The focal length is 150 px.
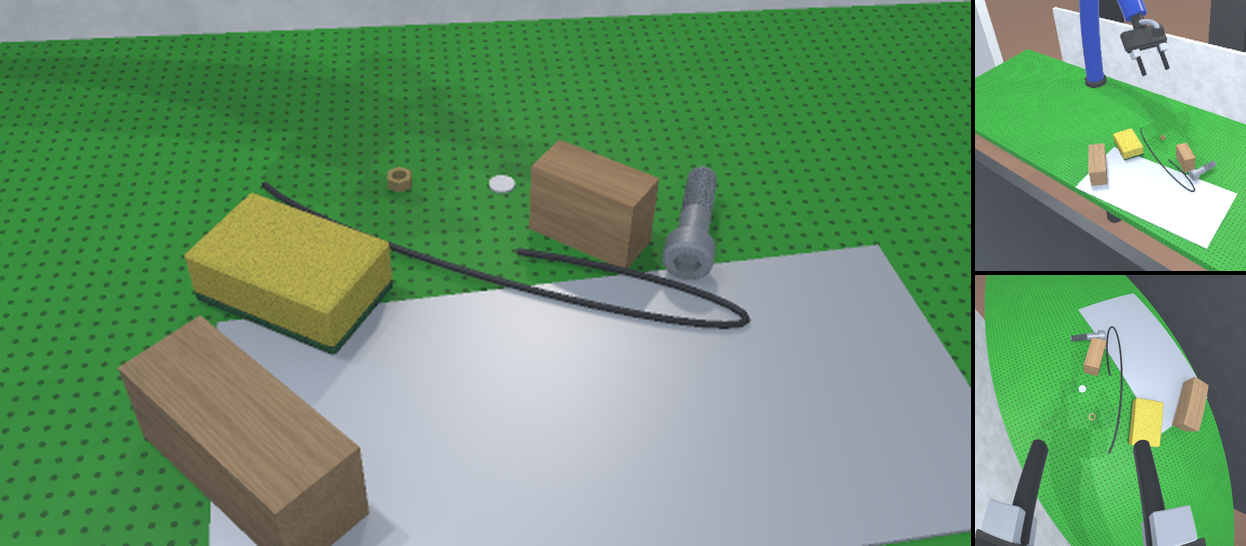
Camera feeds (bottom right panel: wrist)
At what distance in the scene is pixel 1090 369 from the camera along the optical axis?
33.7cm

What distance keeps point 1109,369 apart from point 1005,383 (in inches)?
10.98

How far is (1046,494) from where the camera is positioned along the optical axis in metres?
0.318

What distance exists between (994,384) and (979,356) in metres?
0.535

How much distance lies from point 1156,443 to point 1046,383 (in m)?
0.293

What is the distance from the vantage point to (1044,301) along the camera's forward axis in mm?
377

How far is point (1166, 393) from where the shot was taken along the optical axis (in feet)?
1.266

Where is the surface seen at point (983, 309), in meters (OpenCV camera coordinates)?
(-1.634, -1.335, 1.204)

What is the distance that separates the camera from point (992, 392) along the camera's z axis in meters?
0.650

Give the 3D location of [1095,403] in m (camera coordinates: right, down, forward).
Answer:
(-0.035, -0.017, 0.361)

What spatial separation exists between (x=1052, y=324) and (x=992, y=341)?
0.663 ft

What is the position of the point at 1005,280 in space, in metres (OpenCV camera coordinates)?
(-0.432, -0.549, 0.371)

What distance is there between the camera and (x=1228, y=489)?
1.269ft

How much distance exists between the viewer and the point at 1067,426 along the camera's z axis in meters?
0.346

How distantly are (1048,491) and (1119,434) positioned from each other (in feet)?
0.746

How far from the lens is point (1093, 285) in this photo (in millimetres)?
407

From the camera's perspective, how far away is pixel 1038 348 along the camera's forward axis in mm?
357
